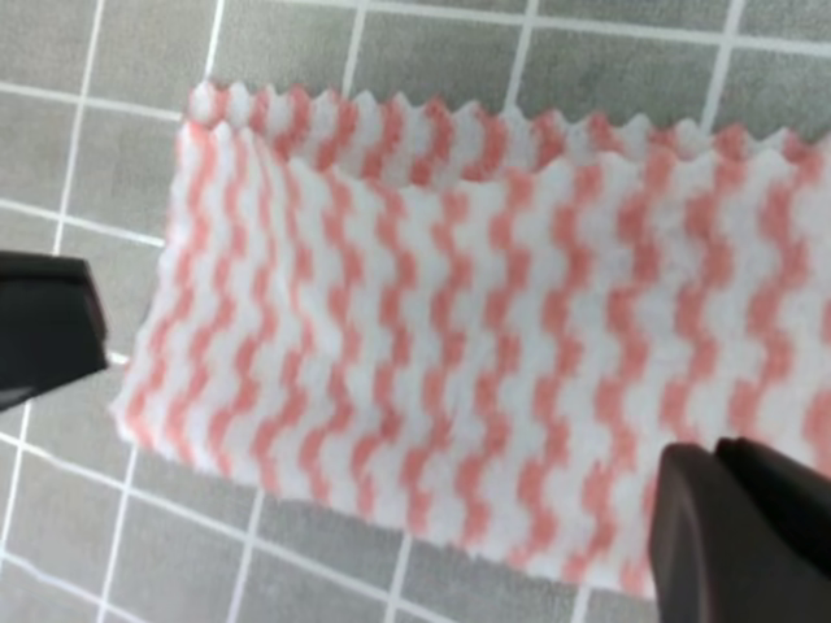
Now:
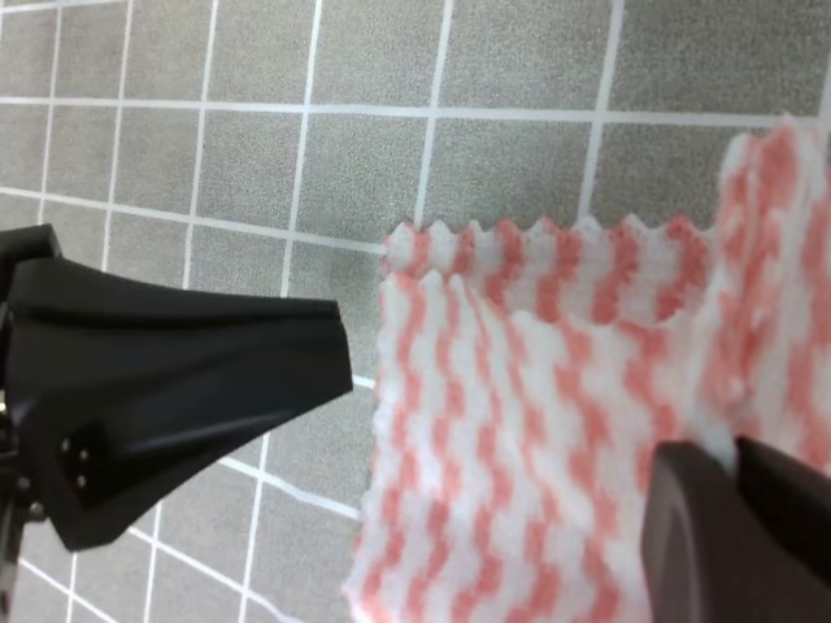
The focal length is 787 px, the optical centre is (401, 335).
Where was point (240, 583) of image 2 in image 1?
[17, 437]
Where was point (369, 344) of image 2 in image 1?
[156, 201]
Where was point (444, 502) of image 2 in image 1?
[216, 339]
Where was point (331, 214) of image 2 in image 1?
[124, 81]
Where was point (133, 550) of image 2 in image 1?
out of view
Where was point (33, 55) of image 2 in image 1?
out of view
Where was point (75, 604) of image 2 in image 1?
out of view
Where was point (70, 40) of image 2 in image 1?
out of view
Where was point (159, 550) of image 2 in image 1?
out of view
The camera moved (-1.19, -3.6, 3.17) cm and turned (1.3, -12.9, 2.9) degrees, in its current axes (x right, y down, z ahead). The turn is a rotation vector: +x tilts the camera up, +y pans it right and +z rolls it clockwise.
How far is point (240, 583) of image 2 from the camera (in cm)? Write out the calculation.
Match in image 1: (17, 437)
Lens distortion: small
Without the rotation = (17, 437) rotated by (-1.3, 12.9, -2.9) degrees = (222, 460)
Shift in y = 460 - 583 = -123 px
Pixels from centre = 460 - 335 = 125 px
Depth = (focal length * move down - pixels from centre * move ahead) / shift = (787 * (-3.6) - 125 * 3.17) / (-123) = (-2833.2 - 396.25) / (-123) = -3229.45 / (-123) = 26.3 cm
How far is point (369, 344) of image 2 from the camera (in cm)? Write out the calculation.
Match in image 1: (156, 201)
Lens distortion: small
Without the rotation = (156, 201) rotated by (-1.3, 12.9, -2.9) degrees = (335, 232)
Shift in y = 232 - 344 = -112 px
Pixels from centre = 232 - 335 = -103 px
Depth = (focal length * move down - pixels from centre * move ahead) / shift = (787 * (-3.6) - (-103) * 3.17) / (-112) = (-2833.2 - (-326.51)) / (-112) = -2506.69 / (-112) = 22.4 cm
